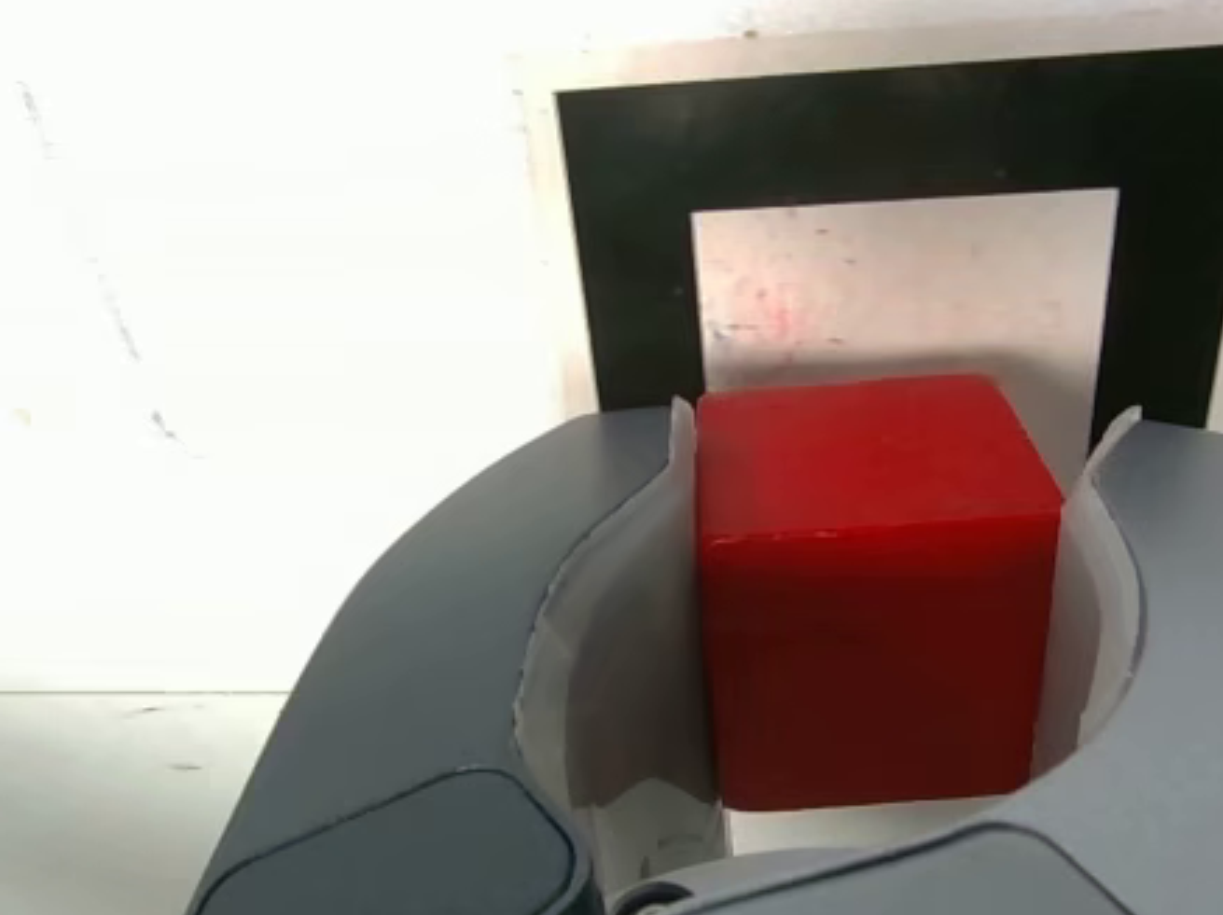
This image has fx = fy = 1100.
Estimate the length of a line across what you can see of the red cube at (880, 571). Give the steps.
Actual size: about 5.5 cm
Endpoints: (868, 380), (896, 799)
Size in pixels = sqrt((896 - 868)^2 + (799 - 380)^2) = 420 px
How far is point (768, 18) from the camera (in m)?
0.147
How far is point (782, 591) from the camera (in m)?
0.117
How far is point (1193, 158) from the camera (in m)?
0.152
